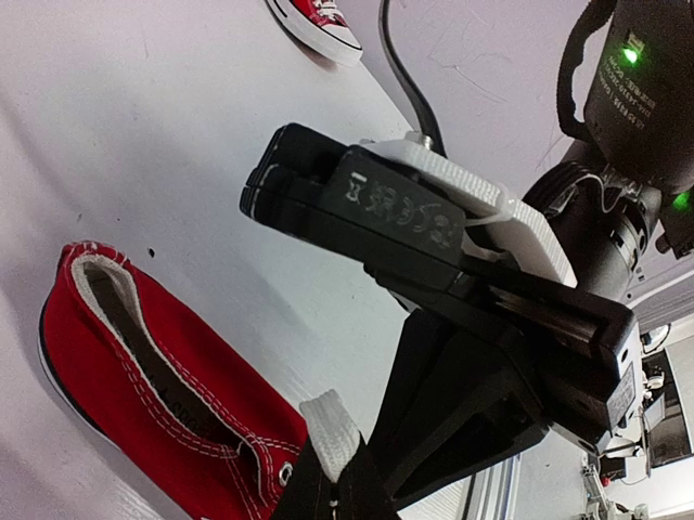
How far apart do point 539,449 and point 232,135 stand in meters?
0.551

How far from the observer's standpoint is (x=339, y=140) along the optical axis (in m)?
0.364

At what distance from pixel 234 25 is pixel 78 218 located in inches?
10.48

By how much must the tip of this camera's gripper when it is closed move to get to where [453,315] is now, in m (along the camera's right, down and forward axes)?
(0.038, -0.031, 0.023)

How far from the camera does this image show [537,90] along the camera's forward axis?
1.548 ft

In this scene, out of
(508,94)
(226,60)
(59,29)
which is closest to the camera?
(59,29)

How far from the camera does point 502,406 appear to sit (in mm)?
115

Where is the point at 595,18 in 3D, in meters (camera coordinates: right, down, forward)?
(0.096, -0.088, 0.095)

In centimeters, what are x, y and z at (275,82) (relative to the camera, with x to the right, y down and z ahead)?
(-5.9, -16.2, 32.2)

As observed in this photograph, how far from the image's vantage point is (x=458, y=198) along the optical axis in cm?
8.7

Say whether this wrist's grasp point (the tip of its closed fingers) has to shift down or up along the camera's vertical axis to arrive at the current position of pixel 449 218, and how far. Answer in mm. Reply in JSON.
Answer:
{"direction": "up", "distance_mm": 60}

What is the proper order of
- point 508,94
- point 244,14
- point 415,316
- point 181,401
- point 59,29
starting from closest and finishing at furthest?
1. point 181,401
2. point 415,316
3. point 59,29
4. point 244,14
5. point 508,94

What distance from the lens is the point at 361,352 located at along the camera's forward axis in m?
0.264

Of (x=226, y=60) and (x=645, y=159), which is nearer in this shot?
(x=645, y=159)

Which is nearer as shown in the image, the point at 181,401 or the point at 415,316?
the point at 181,401

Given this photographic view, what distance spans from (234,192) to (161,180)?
0.172 feet

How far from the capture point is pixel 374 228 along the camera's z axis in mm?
77

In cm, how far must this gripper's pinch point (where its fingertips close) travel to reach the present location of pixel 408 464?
3.2

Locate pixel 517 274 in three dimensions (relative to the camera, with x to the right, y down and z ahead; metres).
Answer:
(0.059, 0.007, 0.111)

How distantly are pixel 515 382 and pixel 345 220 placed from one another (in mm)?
76

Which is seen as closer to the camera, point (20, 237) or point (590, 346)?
point (590, 346)

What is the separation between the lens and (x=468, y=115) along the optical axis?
526 millimetres

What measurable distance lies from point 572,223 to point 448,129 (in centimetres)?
47.4

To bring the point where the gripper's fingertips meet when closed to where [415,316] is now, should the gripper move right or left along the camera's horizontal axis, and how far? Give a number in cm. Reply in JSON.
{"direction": "right", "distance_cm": 2.8}

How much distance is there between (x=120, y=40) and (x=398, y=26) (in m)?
0.425

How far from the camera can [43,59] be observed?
154 mm

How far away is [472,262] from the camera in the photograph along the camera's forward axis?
12.7 centimetres
